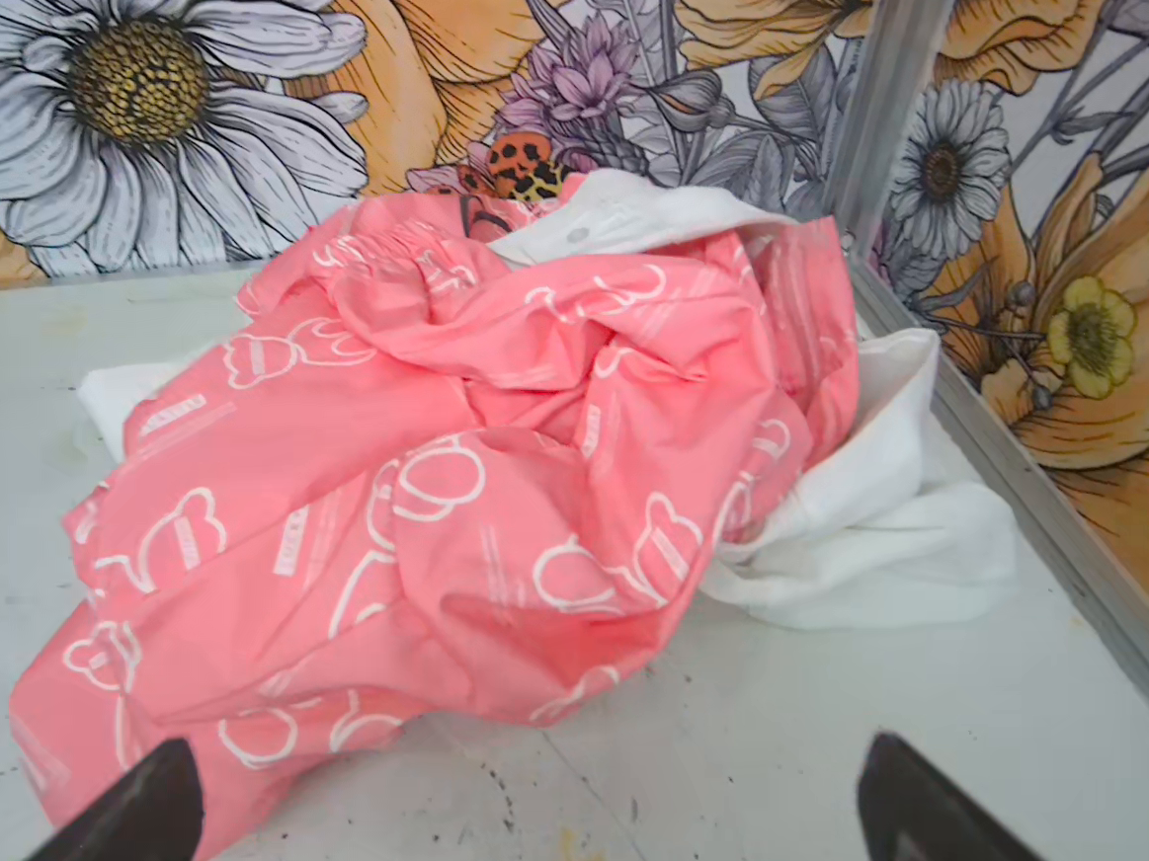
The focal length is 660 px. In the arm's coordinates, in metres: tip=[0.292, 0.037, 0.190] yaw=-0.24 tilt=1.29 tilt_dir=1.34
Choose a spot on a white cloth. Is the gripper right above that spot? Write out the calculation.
White cloth: pixel (885, 542)
Spot straight below the gripper: below the picture
Offset right in the picture ≈ 0.143 m
Offset up in the picture ≈ 0.123 m
Picture right, in the arm's axes = (cos(yaw), sin(yaw)) = (cos(-0.24), sin(-0.24)) = (0.971, -0.238)
Picture up, in the arm's axes = (-sin(yaw), cos(yaw)) = (0.238, 0.971)
Move = offset right · picture right + offset up · picture up = 0.143 · (0.971, -0.238) + 0.123 · (0.238, 0.971) = (0.168, 0.085) m
New position = tip + move = (0.292, 0.037) + (0.168, 0.085) = (0.460, 0.122) m
Distance to move = √(0.168² + 0.085²) = 0.188 m
Lined up (within 0.02 m)? 0.188 ≥ 0.02, so no
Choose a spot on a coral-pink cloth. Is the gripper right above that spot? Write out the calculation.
Coral-pink cloth: pixel (411, 513)
Spot straight below the gripper: below the picture
Offset right in the picture ≈ -0.034 m
Offset up in the picture ≈ 0.082 m
Picture right, in the arm's axes = (cos(yaw), sin(yaw)) = (cos(-0.24), sin(-0.24)) = (0.971, -0.238)
Picture up, in the arm's axes = (-sin(yaw), cos(yaw)) = (0.238, 0.971)
Move = offset right · picture right + offset up · picture up = -0.034 · (0.971, -0.238) + 0.082 · (0.238, 0.971) = (-0.013, 0.088) m
New position = tip + move = (0.292, 0.037) + (-0.013, 0.088) = (0.279, 0.125) m
Distance to move = √((-0.013)² + 0.088²) = 0.089 m
Lined up (within 0.02 m)? 0.089 ≥ 0.02, so no
